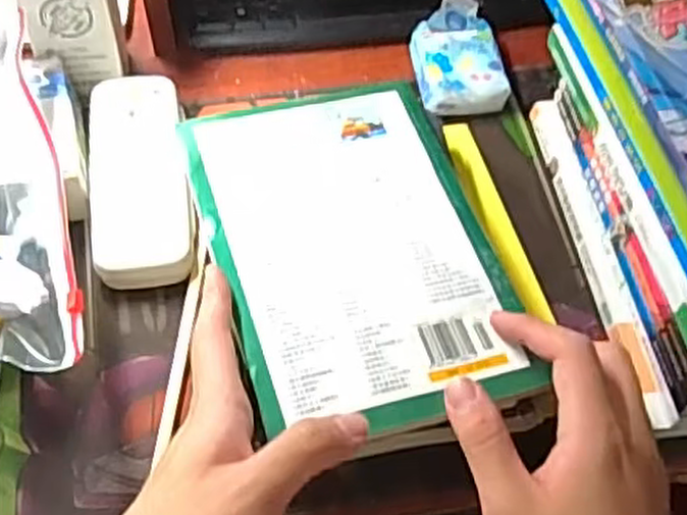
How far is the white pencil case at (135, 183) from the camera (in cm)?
50.6
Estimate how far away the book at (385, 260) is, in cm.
42.5
